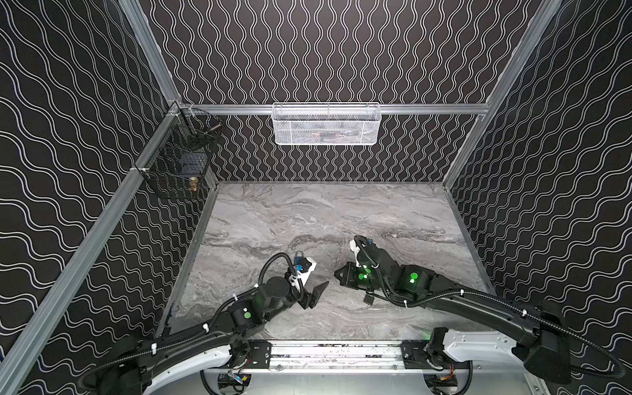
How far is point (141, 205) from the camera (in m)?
0.745
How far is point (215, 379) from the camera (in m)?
0.722
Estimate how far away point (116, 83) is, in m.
0.661
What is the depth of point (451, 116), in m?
0.992
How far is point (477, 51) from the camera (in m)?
0.812
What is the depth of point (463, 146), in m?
1.079
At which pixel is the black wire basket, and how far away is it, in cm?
(184, 146), 101.2 cm
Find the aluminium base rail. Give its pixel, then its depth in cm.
(340, 356), 76.9 cm
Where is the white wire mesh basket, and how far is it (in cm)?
(310, 120), 60.5 cm
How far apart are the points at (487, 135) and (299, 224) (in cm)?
84.4
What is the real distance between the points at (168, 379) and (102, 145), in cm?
57.3
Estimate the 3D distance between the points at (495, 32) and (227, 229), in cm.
117.4
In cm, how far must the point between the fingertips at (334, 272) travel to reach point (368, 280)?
15.2
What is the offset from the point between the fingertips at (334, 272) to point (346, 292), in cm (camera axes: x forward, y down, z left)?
13.6, 10.8, -5.2
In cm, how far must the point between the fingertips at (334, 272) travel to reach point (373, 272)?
20.8
